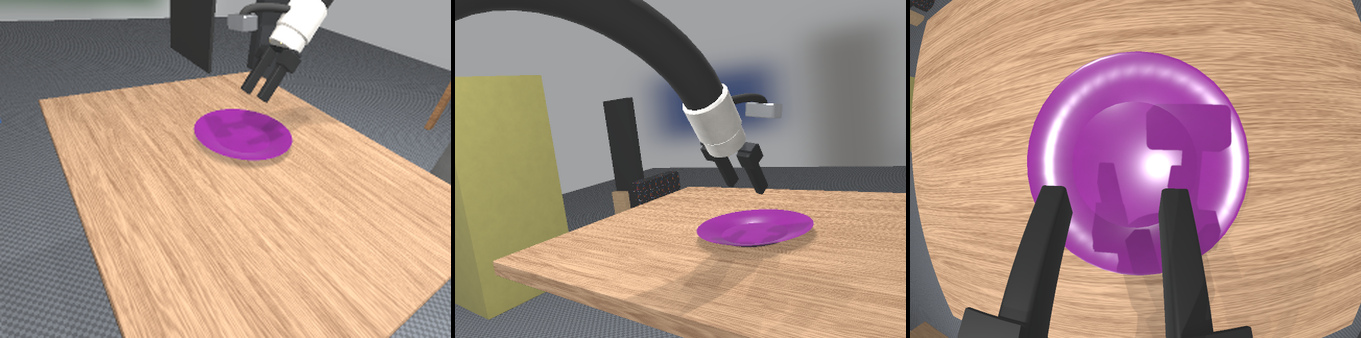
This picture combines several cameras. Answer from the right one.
**Tell me how far into the scene the plate at (1137, 154) sits, measured from the camera.**
About 200 millimeters.

**I'm wondering how far the plate at (1137, 154) is from pixel (1132, 281).**
About 132 millimeters.

**Camera-to-pixel (1087, 279) range?**
About 222 millimeters.

**Which is closer: pixel (985, 172), pixel (1289, 156)?**
Pixel (1289, 156).

